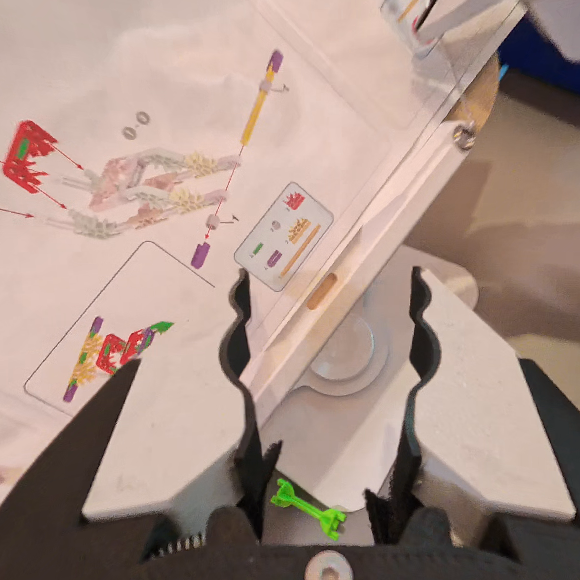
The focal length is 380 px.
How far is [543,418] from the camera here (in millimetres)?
69

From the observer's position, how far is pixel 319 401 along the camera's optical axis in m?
0.32

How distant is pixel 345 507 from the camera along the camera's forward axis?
0.913 feet

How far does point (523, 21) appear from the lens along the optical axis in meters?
0.35

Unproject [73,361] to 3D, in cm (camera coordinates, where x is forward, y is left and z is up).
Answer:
(15.2, 7.9, -2.8)

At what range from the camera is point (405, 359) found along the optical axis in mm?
308

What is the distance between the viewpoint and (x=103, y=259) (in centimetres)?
15.4

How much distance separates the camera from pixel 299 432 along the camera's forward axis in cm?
31.6

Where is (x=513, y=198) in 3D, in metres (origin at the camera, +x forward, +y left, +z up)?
(0.338, -0.208, 0.082)

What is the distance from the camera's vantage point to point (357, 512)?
10.91 inches

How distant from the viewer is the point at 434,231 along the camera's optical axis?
1.156 feet
